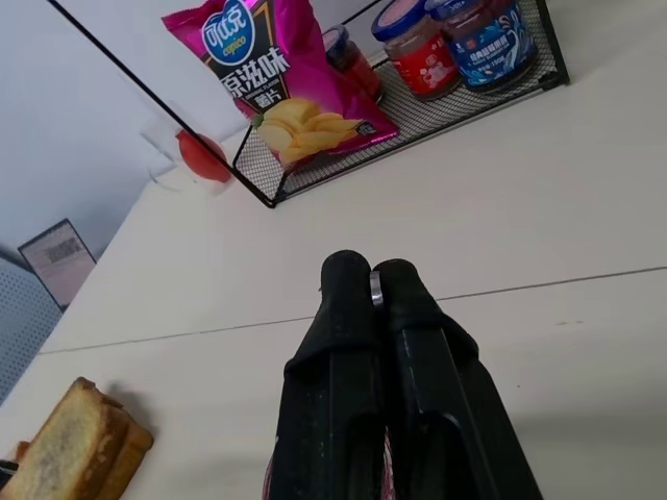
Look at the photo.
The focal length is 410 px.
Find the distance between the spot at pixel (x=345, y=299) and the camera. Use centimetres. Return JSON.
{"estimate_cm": 7.6}
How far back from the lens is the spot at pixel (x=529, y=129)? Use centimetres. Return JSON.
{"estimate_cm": 28.2}
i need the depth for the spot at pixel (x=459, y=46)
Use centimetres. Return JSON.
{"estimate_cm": 30.1}
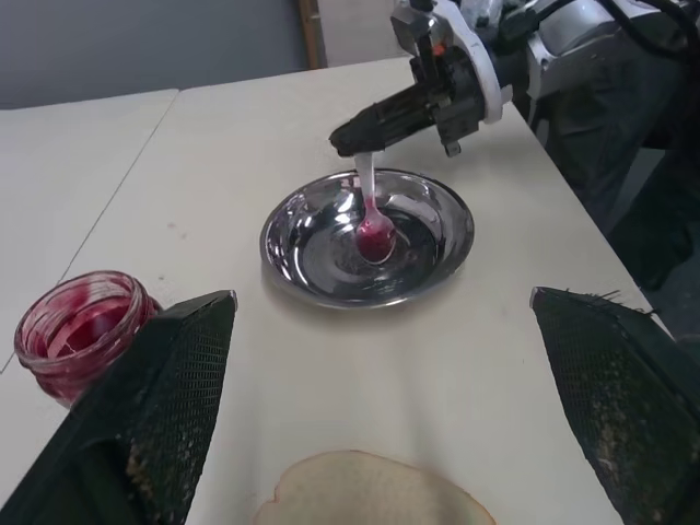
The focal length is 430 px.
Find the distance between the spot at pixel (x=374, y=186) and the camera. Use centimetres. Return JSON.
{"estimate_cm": 31.7}
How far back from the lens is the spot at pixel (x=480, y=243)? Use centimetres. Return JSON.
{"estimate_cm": 29.2}
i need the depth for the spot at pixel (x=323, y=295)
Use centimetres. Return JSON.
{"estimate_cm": 25.6}
